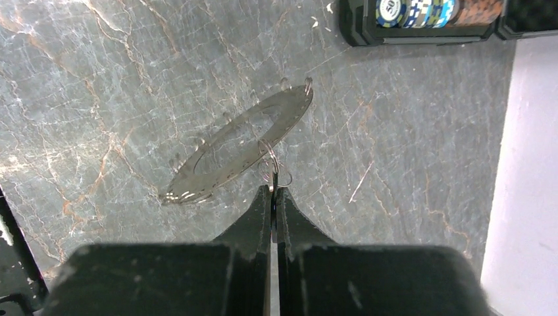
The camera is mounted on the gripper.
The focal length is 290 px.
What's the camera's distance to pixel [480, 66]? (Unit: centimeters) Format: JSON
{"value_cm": 43.9}
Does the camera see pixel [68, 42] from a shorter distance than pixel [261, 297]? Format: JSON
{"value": false}
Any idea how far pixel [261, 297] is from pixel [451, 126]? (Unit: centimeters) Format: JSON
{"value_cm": 48.8}
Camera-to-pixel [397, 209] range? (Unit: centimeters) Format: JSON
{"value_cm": 45.3}
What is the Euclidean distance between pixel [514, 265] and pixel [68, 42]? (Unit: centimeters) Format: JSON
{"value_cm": 79.1}
